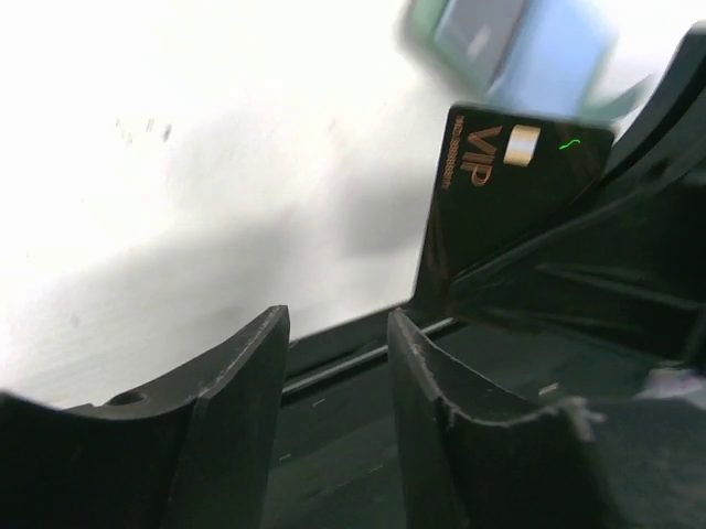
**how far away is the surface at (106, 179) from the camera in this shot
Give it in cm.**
18.7 centimeters

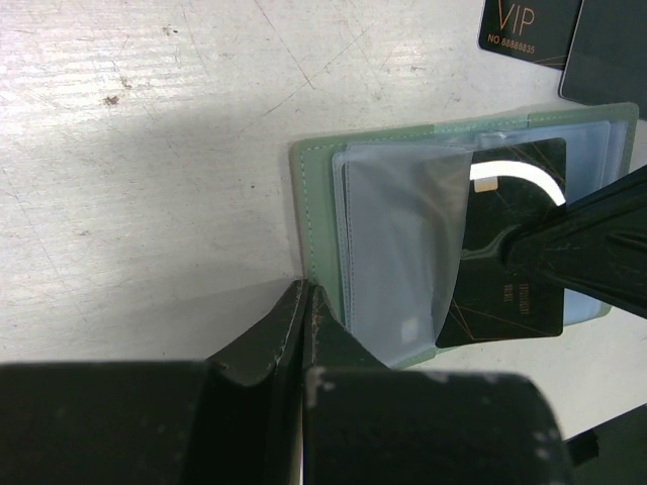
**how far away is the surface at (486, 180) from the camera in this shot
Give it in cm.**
15.2 centimeters

